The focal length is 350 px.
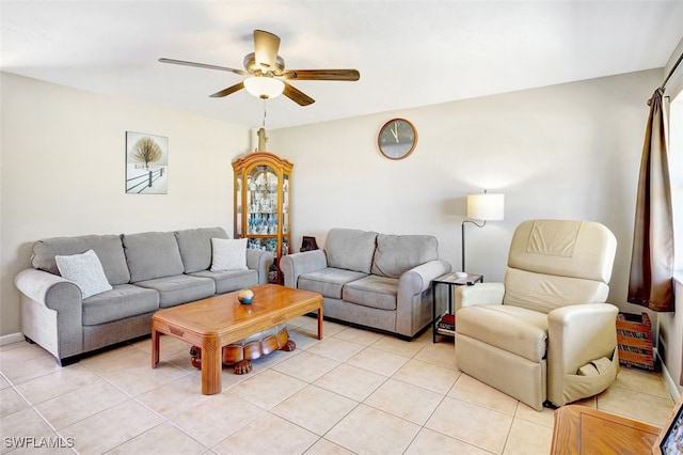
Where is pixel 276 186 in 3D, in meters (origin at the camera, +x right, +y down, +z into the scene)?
(-0.95, -0.60, 5.15)

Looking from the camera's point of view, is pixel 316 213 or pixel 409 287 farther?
pixel 316 213

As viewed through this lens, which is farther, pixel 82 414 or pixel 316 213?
pixel 316 213

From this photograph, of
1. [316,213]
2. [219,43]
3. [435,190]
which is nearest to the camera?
[219,43]

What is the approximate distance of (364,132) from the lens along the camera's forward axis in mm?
4609

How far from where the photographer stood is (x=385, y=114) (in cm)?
441

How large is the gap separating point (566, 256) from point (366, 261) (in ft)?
6.72

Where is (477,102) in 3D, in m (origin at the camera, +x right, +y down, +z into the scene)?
(1.46, -1.35, 3.78)

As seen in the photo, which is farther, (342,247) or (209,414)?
(342,247)

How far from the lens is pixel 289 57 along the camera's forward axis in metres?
2.72

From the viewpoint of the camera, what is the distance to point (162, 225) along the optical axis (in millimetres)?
4355

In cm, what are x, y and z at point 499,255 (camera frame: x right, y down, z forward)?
(167, 30, 371)

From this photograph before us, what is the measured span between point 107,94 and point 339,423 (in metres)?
3.94

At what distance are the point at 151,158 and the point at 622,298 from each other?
5.10 metres

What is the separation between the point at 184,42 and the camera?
249 cm

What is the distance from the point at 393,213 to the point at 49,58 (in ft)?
11.8

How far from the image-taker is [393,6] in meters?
2.04

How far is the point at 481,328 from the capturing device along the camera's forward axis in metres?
2.52

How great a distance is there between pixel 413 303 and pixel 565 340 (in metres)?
1.31

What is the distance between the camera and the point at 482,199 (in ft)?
10.9

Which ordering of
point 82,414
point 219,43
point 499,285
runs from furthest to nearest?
point 499,285
point 219,43
point 82,414

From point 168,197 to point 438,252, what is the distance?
335cm

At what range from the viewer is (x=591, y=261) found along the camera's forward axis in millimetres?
2639
